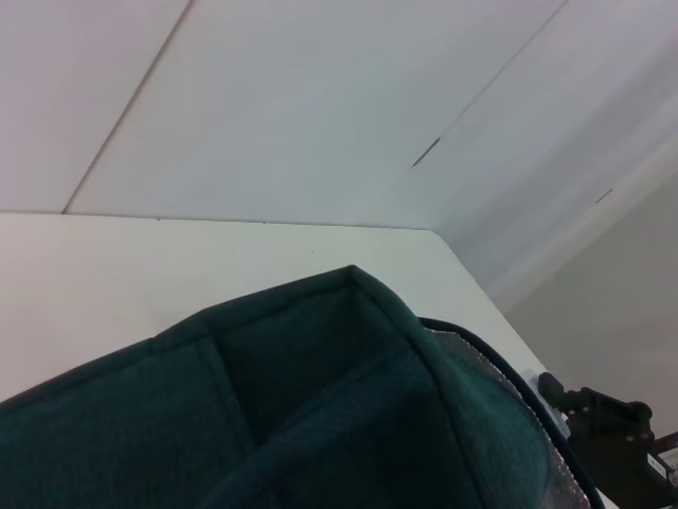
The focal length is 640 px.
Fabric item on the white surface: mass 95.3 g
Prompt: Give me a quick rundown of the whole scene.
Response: A dark fabric item with visible seams fills the lower part of the view, resting on a plain white surface with a rounded corner. Beyond the surface are pale panels with thin dark seam lines. A black mechanical-looking part sticks in at the lower right.

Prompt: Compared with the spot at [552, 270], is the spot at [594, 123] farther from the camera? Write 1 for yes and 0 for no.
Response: 0

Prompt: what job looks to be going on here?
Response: Probably handling a fabric item on a table

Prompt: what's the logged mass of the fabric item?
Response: 95.3 g

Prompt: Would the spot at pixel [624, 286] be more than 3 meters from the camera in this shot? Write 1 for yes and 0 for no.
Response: 0

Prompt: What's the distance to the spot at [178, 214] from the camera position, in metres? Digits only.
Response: 0.57

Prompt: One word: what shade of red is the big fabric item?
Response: Green

